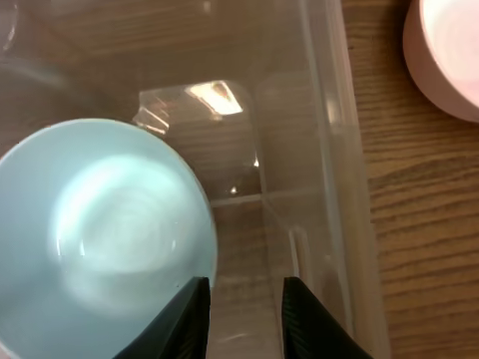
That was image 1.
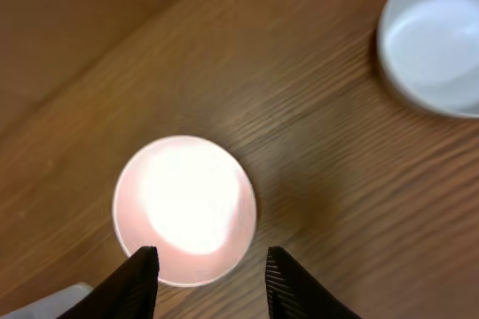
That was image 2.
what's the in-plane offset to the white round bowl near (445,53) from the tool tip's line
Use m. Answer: Needs 0.196 meters right and 0.052 meters up to point at the white round bowl near (445,53).
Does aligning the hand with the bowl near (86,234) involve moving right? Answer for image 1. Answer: no
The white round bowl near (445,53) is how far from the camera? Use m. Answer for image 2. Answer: 0.235 meters.
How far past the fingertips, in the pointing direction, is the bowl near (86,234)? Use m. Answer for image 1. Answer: Approx. 0.076 meters.
